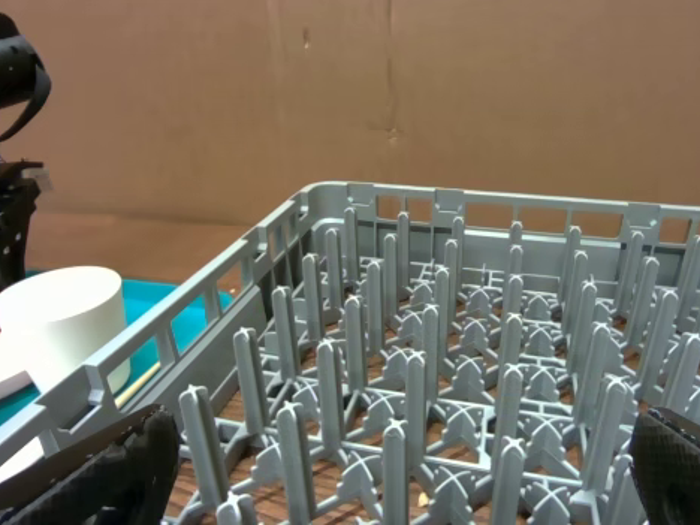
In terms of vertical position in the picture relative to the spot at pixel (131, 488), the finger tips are further up.
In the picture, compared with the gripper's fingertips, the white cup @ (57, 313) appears higher.
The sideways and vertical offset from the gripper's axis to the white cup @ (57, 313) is 23 centimeters left and 10 centimeters down.
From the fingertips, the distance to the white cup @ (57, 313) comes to 32 centimeters.
